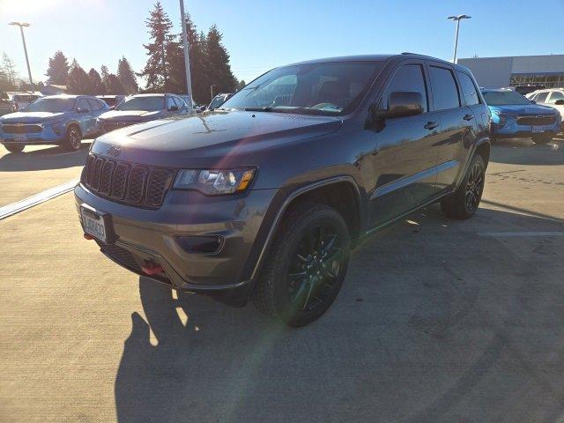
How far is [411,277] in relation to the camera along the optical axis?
3.58 m

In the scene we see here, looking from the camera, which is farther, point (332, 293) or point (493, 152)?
point (493, 152)

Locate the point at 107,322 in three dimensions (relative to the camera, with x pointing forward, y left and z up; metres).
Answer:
(2.91, 1.27, -0.81)

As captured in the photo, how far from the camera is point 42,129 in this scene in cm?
1123

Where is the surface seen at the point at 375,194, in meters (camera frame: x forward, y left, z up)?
(3.12, -0.73, 0.13)

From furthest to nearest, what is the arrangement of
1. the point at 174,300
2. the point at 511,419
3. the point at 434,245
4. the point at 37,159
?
1. the point at 37,159
2. the point at 434,245
3. the point at 174,300
4. the point at 511,419

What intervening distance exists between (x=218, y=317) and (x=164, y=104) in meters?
10.4

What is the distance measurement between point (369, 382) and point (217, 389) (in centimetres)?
87

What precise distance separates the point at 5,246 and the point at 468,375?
15.0ft

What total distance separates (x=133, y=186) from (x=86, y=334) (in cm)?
117

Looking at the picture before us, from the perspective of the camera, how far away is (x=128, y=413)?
209 cm

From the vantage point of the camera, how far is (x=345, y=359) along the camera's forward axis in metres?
2.50

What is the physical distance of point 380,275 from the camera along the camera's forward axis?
362cm

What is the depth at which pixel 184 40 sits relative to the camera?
22.0 meters

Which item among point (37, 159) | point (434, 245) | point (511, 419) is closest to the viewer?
point (511, 419)

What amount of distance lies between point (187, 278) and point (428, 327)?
1.72 m

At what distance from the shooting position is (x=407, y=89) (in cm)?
359

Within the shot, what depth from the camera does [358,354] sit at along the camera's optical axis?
2545mm

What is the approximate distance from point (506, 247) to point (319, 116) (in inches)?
107

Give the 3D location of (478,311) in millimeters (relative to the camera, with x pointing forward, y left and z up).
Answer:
(3010, -1484, -753)

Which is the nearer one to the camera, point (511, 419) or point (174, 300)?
point (511, 419)

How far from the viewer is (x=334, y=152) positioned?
267 centimetres

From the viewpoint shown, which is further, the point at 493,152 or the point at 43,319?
the point at 493,152
